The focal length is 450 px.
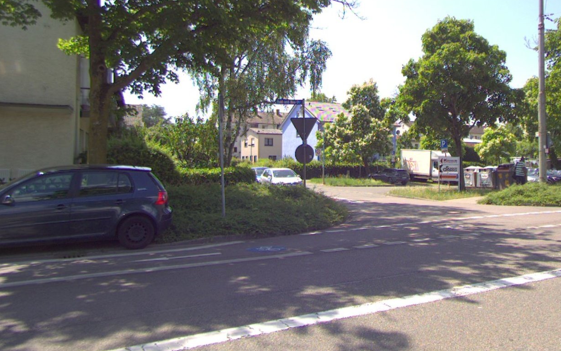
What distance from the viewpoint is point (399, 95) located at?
25.0m

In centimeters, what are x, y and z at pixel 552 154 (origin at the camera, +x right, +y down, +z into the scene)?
(3797, -270, 5889)

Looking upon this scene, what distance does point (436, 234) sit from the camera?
900 centimetres

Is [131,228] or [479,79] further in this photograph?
[479,79]

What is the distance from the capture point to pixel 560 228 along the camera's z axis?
9.30 m

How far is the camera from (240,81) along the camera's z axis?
17.3 m

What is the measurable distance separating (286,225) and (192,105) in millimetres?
14380

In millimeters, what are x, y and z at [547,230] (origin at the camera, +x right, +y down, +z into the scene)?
(5714, 1142, 9118)

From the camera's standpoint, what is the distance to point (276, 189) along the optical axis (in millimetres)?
13111

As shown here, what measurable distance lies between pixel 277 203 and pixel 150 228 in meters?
3.61

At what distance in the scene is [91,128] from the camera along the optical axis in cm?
1138

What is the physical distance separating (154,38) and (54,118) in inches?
336

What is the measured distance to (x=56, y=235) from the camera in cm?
833

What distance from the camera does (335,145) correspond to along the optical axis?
4238cm

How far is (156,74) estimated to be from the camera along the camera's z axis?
14.0 metres

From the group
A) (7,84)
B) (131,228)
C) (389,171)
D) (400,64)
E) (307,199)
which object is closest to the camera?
(131,228)

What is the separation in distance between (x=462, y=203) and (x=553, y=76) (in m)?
7.86

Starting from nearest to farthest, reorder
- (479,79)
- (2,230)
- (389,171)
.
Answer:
1. (2,230)
2. (479,79)
3. (389,171)

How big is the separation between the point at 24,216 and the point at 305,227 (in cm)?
570

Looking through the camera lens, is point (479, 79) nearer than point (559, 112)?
No

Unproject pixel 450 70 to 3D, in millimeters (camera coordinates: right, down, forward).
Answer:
(9381, -5563, 23848)

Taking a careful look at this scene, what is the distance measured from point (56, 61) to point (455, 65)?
18.2 meters
